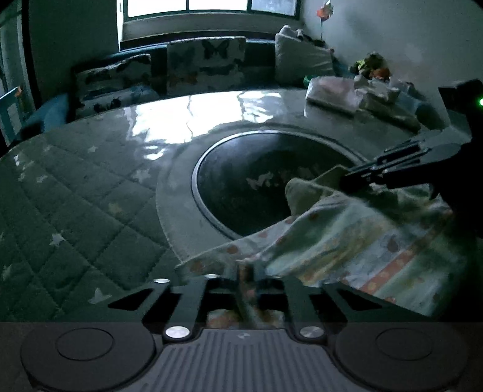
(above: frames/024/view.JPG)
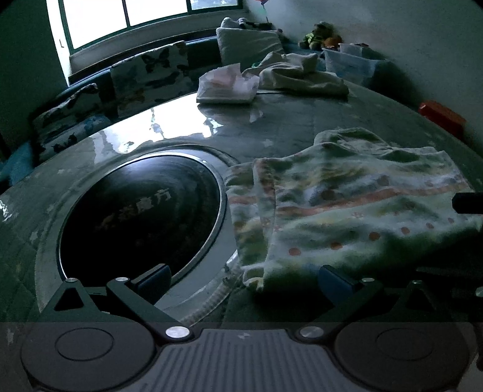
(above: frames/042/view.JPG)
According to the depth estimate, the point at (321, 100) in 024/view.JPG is forty-eight centimetres from the camera.
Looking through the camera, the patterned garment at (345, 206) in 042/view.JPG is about twenty centimetres away.
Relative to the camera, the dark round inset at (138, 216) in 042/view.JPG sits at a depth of twenty-five centimetres.
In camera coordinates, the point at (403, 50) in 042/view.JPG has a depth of one hundred three centimetres.
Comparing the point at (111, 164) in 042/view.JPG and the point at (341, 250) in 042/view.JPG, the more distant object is the point at (111, 164) in 042/view.JPG.
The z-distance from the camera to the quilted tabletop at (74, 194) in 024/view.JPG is twenty-four centimetres.
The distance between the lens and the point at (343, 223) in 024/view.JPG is eighteen centimetres.
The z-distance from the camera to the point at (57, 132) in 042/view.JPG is one hundred twenty-one centimetres.
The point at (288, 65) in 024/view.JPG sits one hundred sixty-eight centimetres from the camera.
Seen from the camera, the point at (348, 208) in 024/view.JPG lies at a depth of nineteen centimetres.
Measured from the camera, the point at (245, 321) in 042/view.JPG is fifteen centimetres away.
